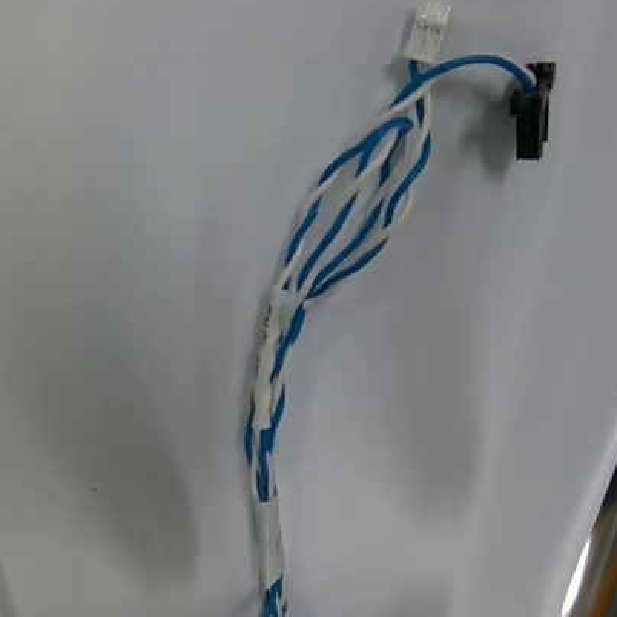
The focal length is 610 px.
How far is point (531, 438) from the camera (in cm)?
11.7
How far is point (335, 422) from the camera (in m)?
0.108
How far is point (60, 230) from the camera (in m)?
0.086
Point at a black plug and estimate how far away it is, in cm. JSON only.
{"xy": [531, 111], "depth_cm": 8.8}
